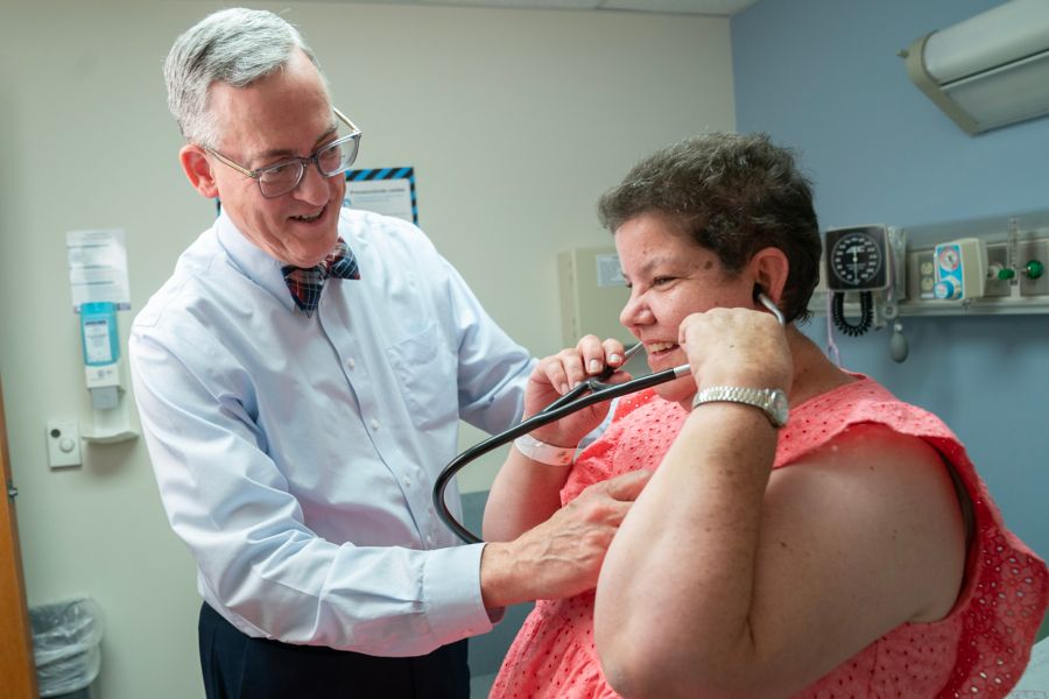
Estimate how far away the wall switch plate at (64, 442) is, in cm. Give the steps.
Opposite edges: (64, 419), (64, 468)
Actual size ≈ 15.0 cm
Size in pixels = 468 - 419 = 49 px
Focal length ≈ 850 px
Depth = focal length · actual size / size in pixels = 850 · 15.0 / 49 = 260.2 cm
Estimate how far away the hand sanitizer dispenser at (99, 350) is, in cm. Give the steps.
Opposite edges: (97, 301), (104, 411)
Actual size ≈ 33.6 cm
Size in pixels = √((104 - 97)² + (411 - 301)²) = 110 px
Depth = focal length · actual size / size in pixels = 850 · 33.6 / 110 = 259.6 cm
